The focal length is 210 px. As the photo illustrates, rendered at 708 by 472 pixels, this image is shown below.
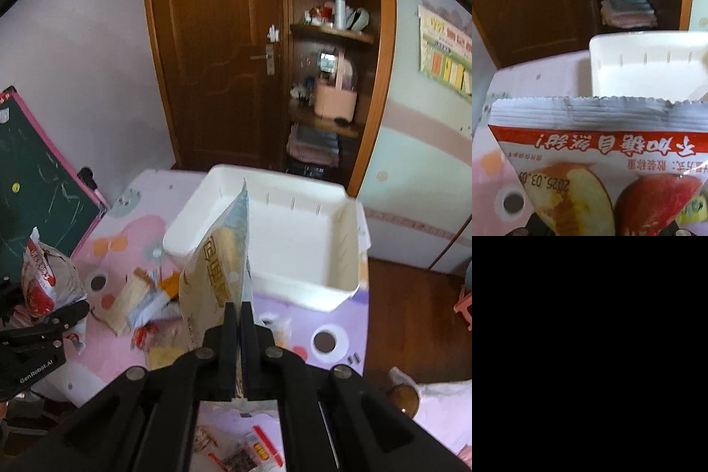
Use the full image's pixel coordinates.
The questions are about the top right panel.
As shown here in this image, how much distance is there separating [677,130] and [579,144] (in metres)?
0.033

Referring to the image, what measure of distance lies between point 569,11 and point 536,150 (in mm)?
1467

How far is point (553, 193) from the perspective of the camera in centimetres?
6.9

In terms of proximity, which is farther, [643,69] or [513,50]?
[513,50]

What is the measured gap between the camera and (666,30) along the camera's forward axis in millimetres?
984

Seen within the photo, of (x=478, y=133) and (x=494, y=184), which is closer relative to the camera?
(x=494, y=184)

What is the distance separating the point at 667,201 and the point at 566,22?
1527mm

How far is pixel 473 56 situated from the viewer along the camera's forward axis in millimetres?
1278

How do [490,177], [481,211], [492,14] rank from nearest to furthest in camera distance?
1. [481,211]
2. [490,177]
3. [492,14]

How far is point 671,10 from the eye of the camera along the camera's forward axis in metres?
0.861

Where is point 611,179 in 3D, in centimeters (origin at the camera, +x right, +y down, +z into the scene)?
(0.7, 2.0, 6.5)

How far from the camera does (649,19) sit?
107.4cm

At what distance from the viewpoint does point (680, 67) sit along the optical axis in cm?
47.2

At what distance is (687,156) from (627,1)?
1.350 metres

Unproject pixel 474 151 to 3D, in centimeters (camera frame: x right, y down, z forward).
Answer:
(-26.1, 6.9, 41.2)

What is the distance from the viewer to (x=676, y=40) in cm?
43.9

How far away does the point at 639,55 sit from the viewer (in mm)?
474
